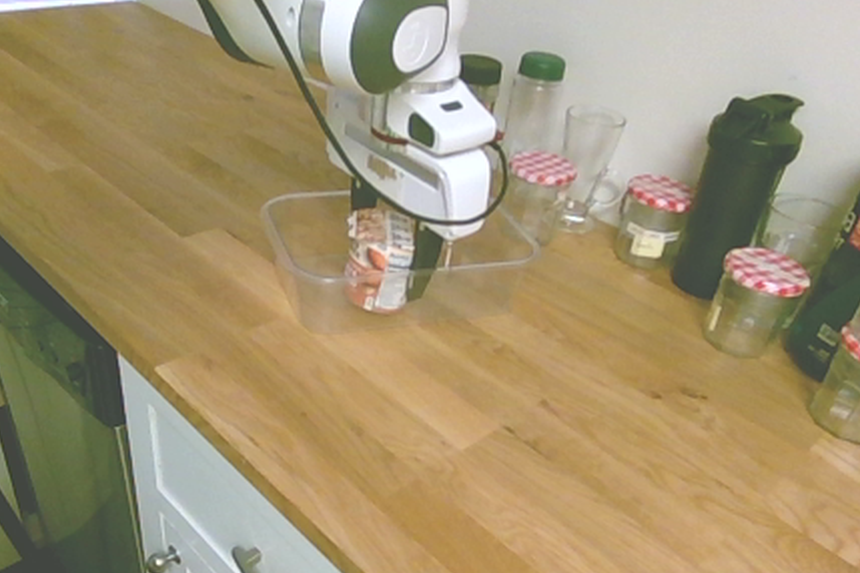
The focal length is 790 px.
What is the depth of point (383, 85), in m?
0.579
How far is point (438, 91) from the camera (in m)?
0.658
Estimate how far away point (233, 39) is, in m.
0.611
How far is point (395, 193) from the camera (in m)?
0.734
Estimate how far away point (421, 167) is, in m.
0.696
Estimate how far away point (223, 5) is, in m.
0.584
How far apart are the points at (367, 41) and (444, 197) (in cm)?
16.9
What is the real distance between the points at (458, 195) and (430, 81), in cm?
9.5
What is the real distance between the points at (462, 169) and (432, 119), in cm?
4.7
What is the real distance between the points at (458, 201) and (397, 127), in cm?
8.1
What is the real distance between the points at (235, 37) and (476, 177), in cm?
22.1
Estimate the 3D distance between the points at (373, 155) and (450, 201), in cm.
11.2
